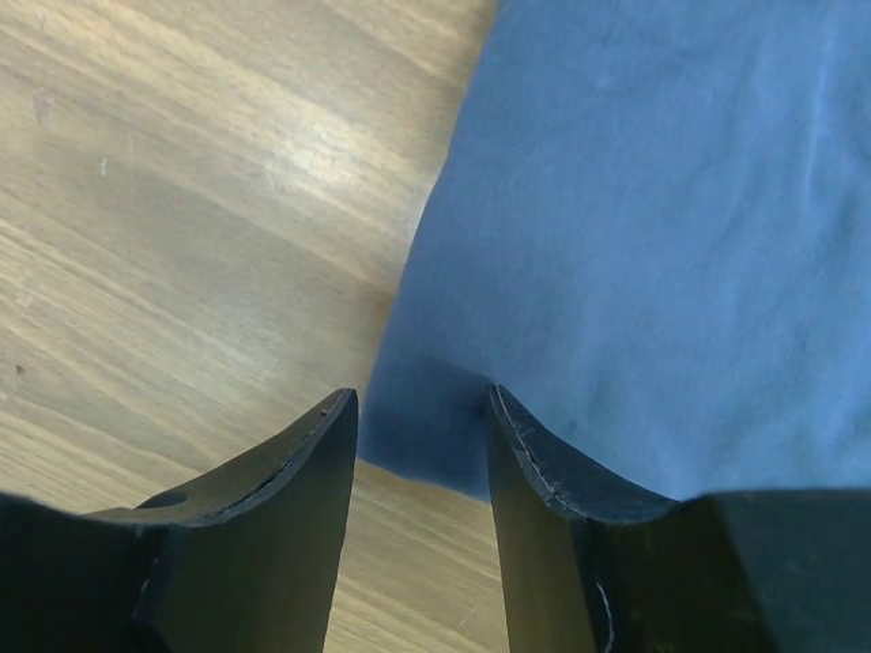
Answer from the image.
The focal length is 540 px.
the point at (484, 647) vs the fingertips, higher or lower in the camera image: lower
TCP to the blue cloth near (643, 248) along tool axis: 3.7 cm
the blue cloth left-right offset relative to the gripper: 6.5 cm right
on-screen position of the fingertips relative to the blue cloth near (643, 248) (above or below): below
